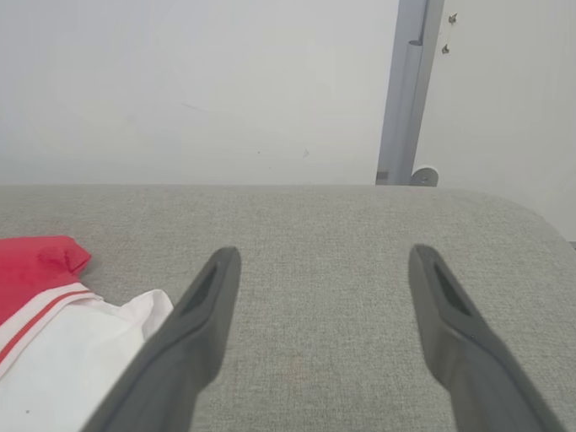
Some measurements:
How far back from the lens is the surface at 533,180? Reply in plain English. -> That's 67.4 cm.
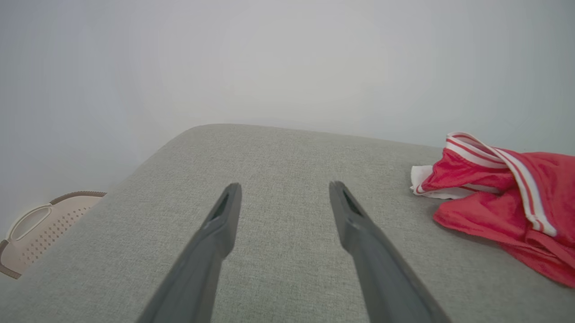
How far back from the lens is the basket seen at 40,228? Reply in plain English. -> That's 52.8 cm.
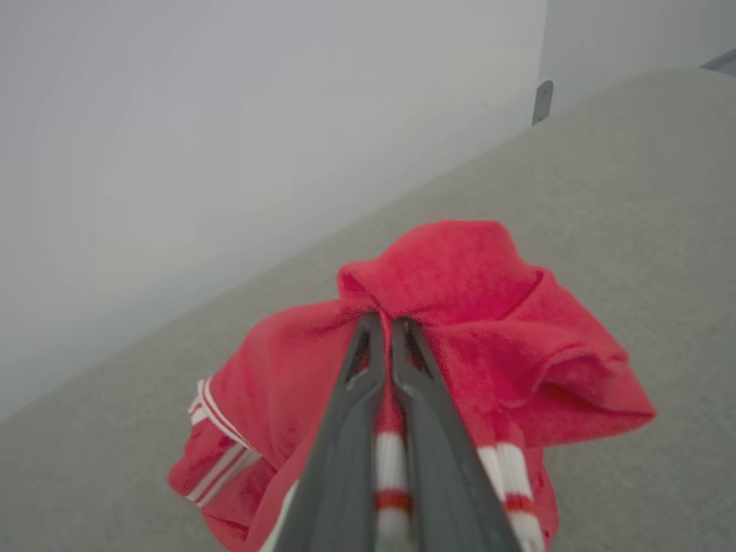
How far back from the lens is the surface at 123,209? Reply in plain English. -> That's 40.1 cm.
